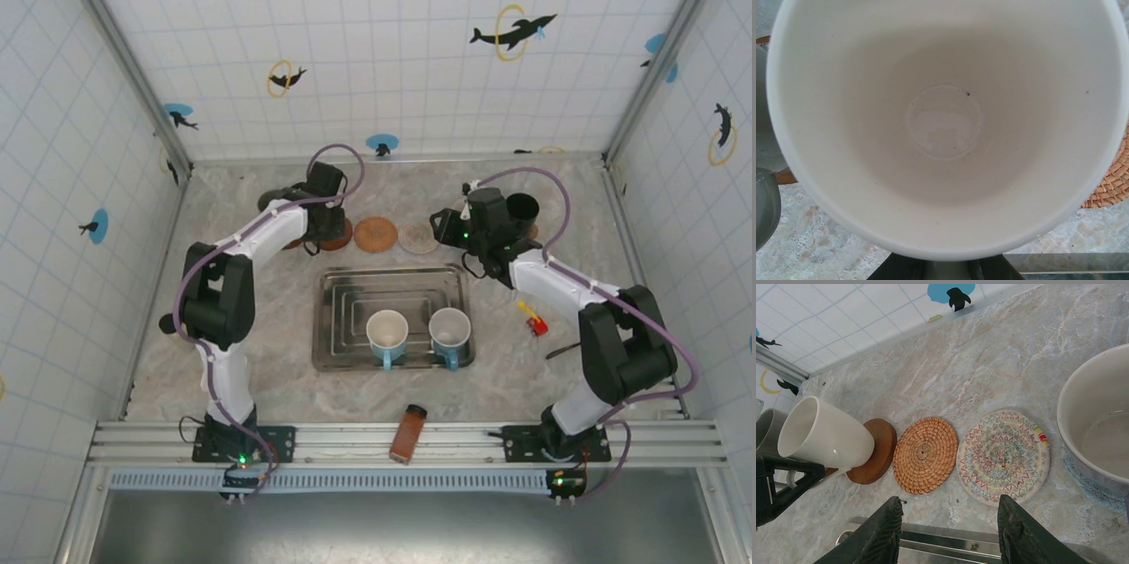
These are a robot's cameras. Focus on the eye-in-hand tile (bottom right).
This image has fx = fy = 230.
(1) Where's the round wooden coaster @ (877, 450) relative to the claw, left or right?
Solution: Left.
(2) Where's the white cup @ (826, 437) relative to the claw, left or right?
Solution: Left.
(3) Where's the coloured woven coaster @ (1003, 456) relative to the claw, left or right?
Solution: Right.
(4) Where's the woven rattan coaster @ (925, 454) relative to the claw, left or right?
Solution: Left.
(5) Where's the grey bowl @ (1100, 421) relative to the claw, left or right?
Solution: Right.
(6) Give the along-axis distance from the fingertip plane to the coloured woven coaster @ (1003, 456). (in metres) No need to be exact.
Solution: 0.14 m.
